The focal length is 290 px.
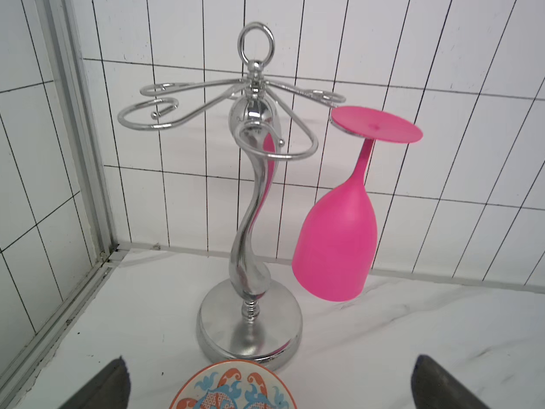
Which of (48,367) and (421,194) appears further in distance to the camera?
(421,194)

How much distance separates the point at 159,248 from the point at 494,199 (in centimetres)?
57.7

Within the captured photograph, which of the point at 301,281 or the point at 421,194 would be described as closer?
the point at 301,281

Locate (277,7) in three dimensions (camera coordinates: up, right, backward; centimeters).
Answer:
(24.2, 0.6, -38.2)

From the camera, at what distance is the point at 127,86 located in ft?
1.41

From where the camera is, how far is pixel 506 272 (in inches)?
21.26

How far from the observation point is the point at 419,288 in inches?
19.69

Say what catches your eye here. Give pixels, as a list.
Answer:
- pink wine glass (339, 235)
- silver glass rack (251, 258)

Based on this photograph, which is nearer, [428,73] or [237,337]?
[237,337]

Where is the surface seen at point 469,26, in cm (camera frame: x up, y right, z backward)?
(21.5, 25.2, -38.8)

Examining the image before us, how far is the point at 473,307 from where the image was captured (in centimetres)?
47.9

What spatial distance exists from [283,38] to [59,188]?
0.39m

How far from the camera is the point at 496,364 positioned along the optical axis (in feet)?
1.30

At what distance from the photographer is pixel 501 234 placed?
50.9 centimetres

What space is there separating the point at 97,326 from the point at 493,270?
64.9cm

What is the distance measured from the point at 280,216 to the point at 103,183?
31.7cm

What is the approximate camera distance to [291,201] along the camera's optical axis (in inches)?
19.69

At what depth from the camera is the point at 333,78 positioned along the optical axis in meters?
0.42
